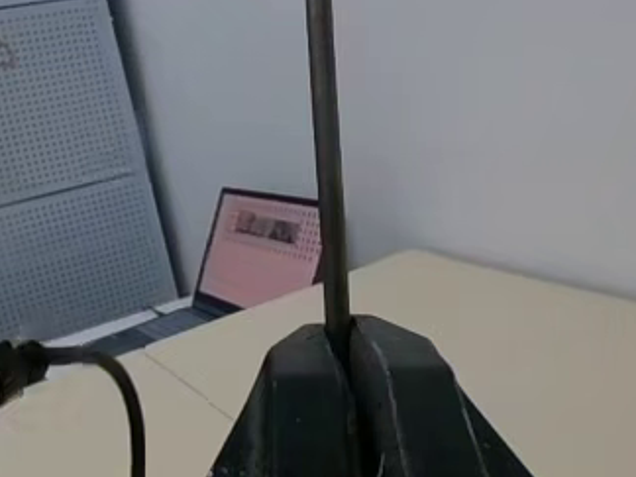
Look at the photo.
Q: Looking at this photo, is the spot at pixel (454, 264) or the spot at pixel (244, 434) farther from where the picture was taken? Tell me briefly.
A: The spot at pixel (454, 264), it's more distant.
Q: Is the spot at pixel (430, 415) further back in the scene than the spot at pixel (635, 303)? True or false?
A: False
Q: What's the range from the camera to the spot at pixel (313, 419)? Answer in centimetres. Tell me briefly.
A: Its depth is about 7.1 centimeters.
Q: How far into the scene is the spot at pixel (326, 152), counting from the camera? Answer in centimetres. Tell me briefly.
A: 10.4 centimeters or so.
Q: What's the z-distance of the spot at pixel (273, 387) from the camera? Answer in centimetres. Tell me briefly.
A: The depth is 7.5 centimeters.
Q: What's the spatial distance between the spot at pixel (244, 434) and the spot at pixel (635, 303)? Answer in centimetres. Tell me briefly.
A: I get 73.2 centimeters.
